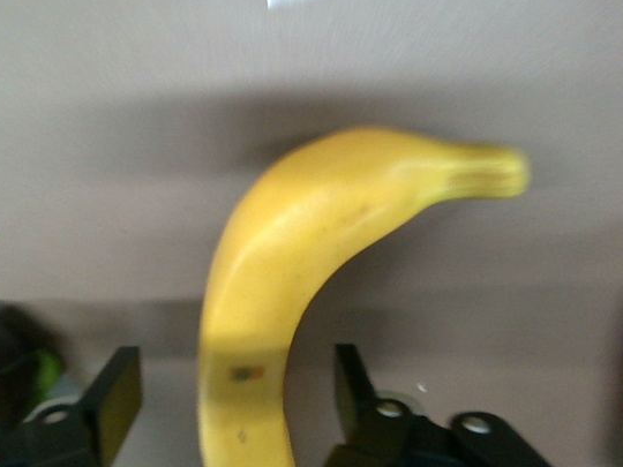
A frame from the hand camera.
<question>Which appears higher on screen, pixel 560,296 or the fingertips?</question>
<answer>pixel 560,296</answer>
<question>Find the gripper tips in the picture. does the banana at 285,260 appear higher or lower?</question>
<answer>higher</answer>
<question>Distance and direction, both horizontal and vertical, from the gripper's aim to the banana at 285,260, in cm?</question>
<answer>right 1.6 cm, then up 4.5 cm</answer>
